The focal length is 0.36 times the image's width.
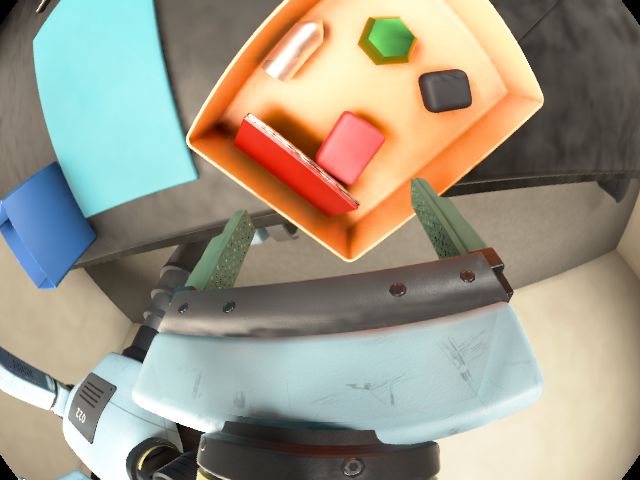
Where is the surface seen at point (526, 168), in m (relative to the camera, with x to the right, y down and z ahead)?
(0.246, -0.085, 0.190)

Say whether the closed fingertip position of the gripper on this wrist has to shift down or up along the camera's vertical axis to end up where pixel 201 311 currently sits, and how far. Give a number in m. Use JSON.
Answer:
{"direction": "down", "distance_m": 0.046}

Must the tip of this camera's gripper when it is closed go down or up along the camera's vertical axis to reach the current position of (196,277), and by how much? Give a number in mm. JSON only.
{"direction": "down", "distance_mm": 41}

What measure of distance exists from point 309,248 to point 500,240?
1241 mm

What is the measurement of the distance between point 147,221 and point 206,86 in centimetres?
20.3

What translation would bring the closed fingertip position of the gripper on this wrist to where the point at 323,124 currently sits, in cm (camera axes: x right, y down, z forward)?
(-0.2, -7.9, 3.5)

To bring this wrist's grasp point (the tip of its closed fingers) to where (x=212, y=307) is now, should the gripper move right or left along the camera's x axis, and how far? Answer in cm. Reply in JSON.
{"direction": "left", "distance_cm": 4.0}

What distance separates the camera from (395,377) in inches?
1.56

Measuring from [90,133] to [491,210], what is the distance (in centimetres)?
156.5

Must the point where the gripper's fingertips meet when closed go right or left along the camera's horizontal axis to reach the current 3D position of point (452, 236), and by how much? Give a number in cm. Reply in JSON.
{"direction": "right", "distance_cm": 5.1}

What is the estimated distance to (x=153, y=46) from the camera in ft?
0.407

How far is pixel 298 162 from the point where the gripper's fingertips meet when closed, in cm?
4.9

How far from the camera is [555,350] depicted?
95.1 centimetres

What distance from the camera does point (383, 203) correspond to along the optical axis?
0.224m

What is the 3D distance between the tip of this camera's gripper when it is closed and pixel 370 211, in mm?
97

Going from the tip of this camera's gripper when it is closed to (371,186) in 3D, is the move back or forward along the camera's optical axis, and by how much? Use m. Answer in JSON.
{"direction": "forward", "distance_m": 0.070}

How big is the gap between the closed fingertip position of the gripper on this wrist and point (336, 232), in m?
0.082

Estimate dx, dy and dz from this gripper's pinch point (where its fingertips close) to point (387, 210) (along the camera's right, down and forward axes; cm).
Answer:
(5.9, -0.5, 6.1)

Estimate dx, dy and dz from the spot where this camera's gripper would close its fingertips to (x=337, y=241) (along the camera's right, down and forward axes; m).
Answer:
(0.012, 0.024, 0.069)

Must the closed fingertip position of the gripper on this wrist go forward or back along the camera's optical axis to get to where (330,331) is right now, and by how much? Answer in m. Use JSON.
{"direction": "back", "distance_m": 0.098}
